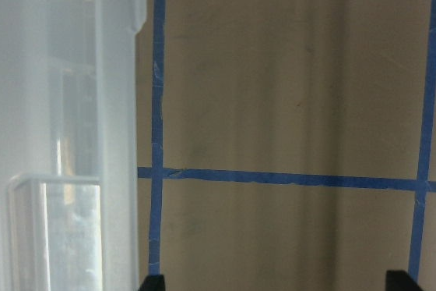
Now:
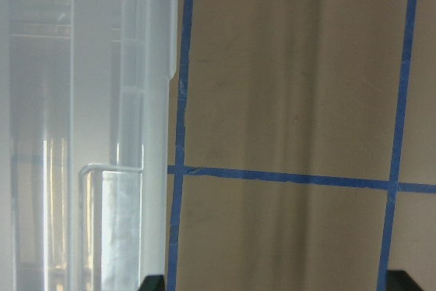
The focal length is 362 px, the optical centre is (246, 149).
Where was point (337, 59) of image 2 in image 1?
[349, 30]
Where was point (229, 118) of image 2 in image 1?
[216, 107]
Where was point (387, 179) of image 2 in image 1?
[414, 177]
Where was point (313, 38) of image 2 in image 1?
[318, 4]
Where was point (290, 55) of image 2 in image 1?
[289, 25]
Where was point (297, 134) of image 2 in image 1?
[301, 125]
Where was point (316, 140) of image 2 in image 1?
[325, 131]
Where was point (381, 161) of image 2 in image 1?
[406, 155]
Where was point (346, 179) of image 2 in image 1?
[363, 179]
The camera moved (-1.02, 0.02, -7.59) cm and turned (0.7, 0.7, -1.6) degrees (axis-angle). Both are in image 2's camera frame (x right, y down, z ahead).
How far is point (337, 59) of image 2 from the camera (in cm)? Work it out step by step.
In image 1: (349, 30)
Lens distortion: small
Without the rotation = (349, 30) rotated by (-0.7, -0.7, 1.6) degrees = (347, 38)
Shift in y = 38 - 59 = -21 px
Pixels from centre = 38 - 149 = -111 px
Depth = (focal length * move down - pixels from centre * move ahead) / shift = (362 * 0.02 - (-111) * (-7.59)) / (-21) = (7.24 - 842.49) / (-21) = -835.25 / (-21) = 39.8 cm
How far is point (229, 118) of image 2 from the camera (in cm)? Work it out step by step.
In image 1: (216, 107)
Lens distortion: small
Without the rotation = (216, 107) rotated by (-0.7, -0.7, 1.6) degrees = (213, 111)
Shift in x = 213 - 229 = -16 px
Pixels from centre = 213 - 246 = -33 px
Depth = (focal length * move right - pixels from centre * move ahead) / shift = (362 * (-1.02) - (-33) * (-7.59)) / (-16) = (-369.24 - 250.47) / (-16) = -619.71 / (-16) = 38.7 cm
